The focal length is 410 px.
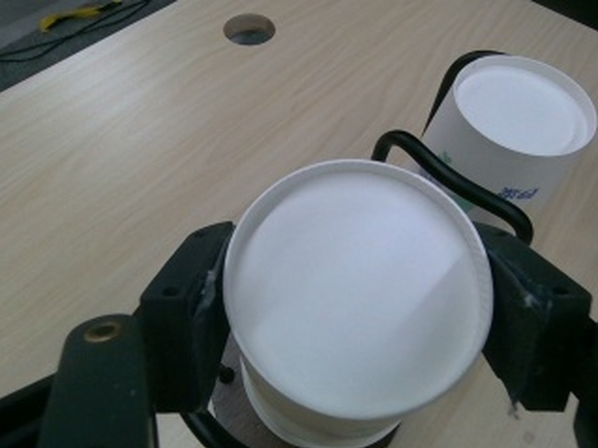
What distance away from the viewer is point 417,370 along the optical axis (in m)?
0.07

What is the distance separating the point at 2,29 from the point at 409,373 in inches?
69.04

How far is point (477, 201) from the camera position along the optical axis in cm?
14.0

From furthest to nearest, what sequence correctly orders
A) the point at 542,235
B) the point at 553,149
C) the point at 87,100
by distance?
the point at 87,100
the point at 542,235
the point at 553,149

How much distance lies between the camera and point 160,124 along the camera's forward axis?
32.7 cm

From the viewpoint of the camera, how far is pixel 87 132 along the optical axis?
0.32m

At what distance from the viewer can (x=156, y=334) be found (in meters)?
0.07

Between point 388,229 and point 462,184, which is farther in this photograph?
point 462,184

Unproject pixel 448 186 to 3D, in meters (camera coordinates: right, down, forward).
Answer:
(0.053, -0.013, 0.143)

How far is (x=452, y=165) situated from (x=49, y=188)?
0.900ft

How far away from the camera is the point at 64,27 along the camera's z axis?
55.70 inches

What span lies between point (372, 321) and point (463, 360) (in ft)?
0.06

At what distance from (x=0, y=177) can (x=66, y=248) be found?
84 mm

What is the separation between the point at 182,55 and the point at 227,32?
52 mm

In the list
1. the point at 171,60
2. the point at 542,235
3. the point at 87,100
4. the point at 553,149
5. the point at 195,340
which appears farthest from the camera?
the point at 171,60

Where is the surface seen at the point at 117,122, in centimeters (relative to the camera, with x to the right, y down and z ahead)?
(-14.5, -8.1, 32.7)

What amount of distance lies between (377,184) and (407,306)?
2.7 cm

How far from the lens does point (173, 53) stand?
1.218 feet

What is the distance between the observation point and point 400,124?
33.3 cm

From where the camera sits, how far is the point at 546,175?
0.474 feet

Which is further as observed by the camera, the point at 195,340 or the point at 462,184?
the point at 462,184

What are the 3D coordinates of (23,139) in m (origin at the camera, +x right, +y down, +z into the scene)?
(-0.212, -0.065, 0.316)

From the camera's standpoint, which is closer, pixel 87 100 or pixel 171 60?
pixel 87 100
